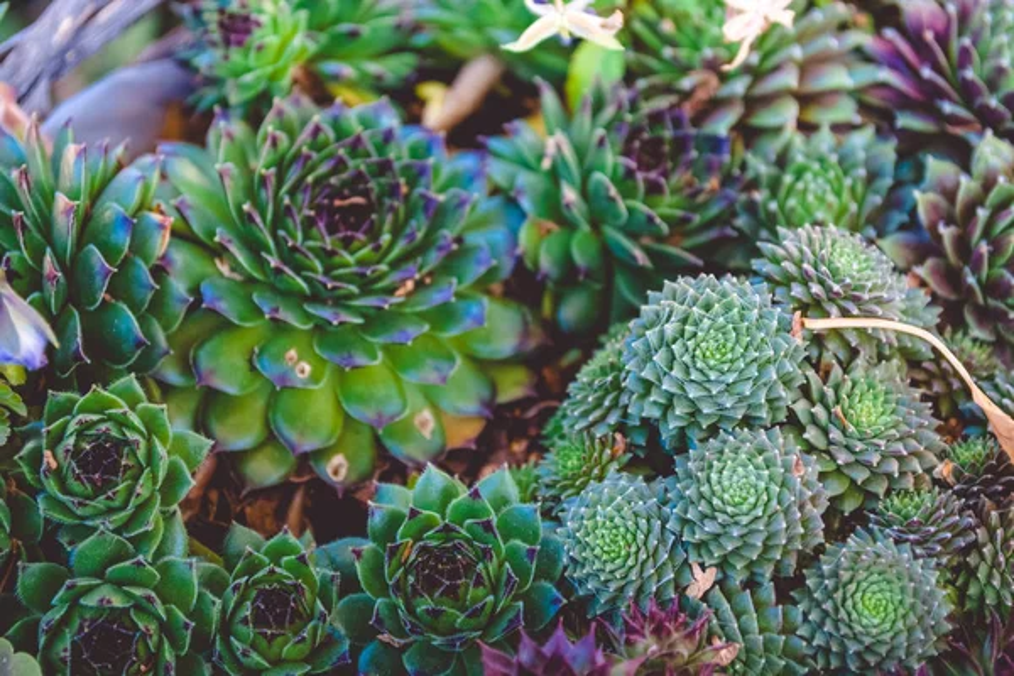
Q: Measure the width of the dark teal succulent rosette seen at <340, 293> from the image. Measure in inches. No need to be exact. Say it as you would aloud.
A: four inches
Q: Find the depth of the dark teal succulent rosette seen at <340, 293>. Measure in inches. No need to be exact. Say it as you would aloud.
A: fifteen inches
